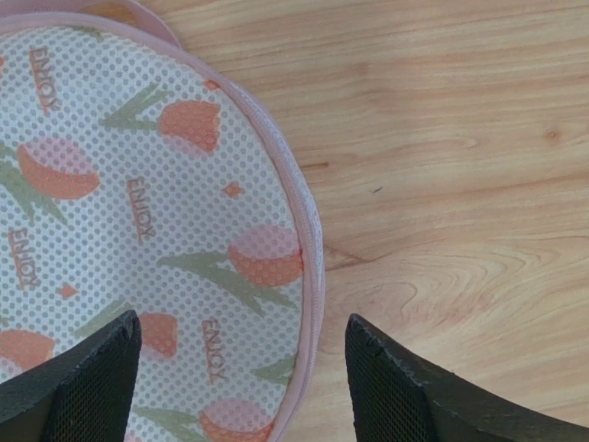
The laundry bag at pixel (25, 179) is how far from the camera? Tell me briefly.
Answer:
I'd say 17.8 centimeters.
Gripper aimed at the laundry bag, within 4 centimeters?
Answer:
no
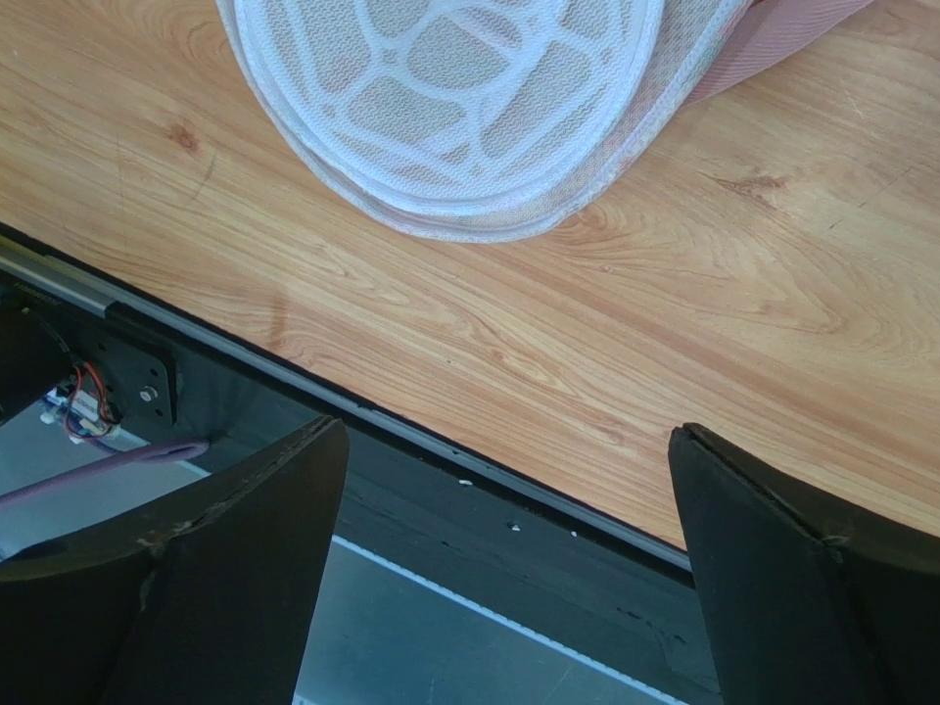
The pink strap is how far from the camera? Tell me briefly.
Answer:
I'd say 20.4 centimeters.
